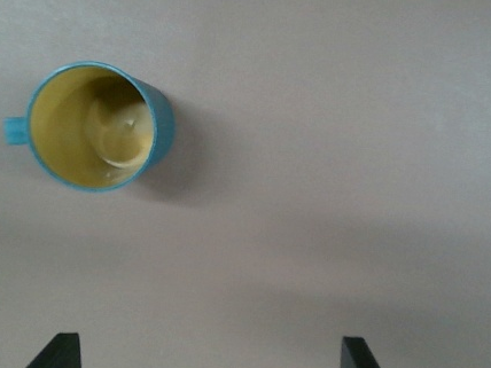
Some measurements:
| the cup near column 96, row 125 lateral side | left |
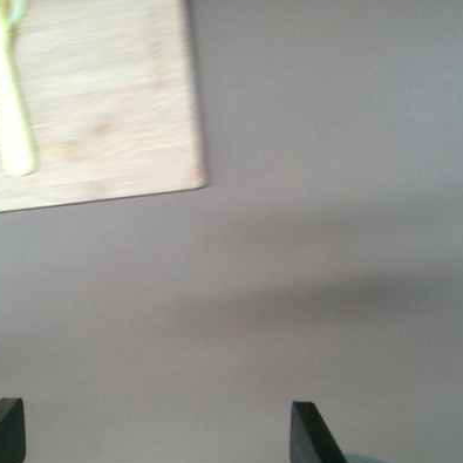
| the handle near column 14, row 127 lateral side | left |
